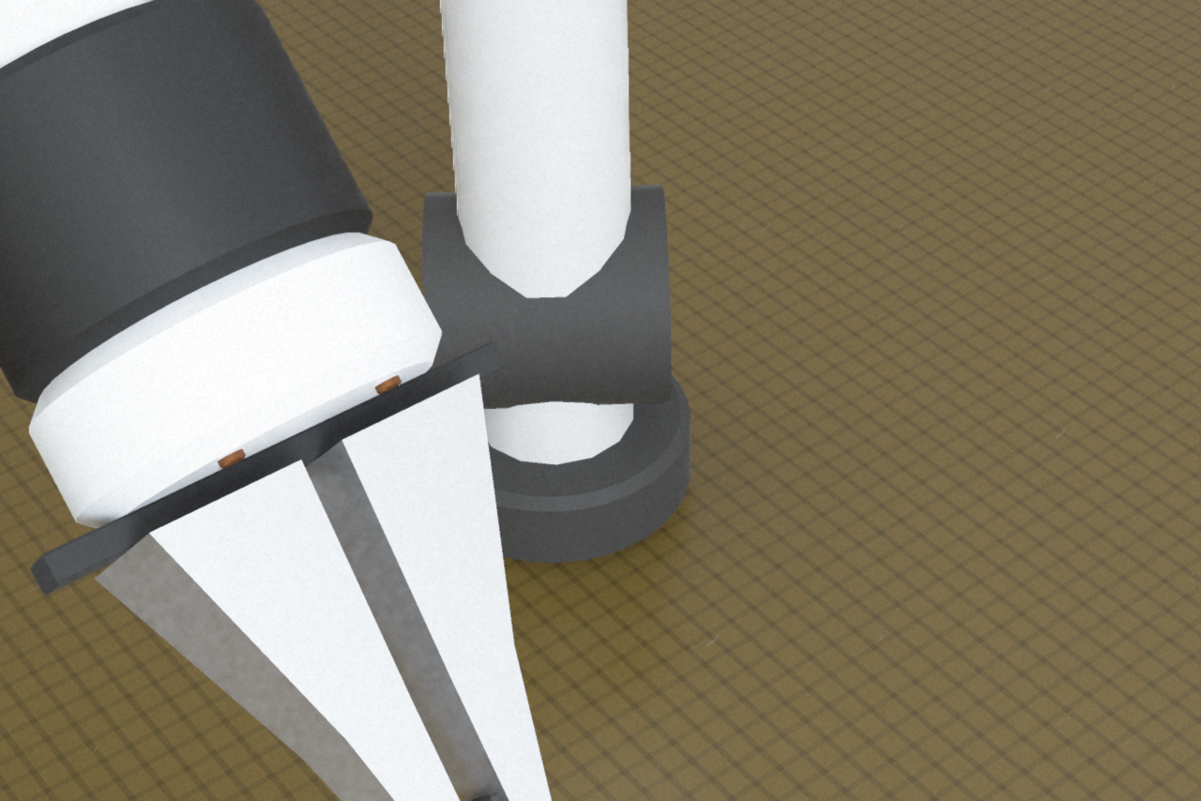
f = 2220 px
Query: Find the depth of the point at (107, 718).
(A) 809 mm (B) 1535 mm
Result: (A) 809 mm
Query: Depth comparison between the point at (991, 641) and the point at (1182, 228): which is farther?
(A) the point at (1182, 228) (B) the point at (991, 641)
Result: (A) the point at (1182, 228)
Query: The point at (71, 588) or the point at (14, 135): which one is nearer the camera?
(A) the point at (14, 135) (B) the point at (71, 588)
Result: (A) the point at (14, 135)
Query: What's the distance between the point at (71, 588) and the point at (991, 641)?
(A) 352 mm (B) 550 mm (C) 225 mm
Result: (A) 352 mm
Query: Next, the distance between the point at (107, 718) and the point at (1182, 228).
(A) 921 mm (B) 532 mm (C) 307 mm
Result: (B) 532 mm
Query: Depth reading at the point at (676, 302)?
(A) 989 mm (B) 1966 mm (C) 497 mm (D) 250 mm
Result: (A) 989 mm
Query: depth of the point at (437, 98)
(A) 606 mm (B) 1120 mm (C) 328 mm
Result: (B) 1120 mm
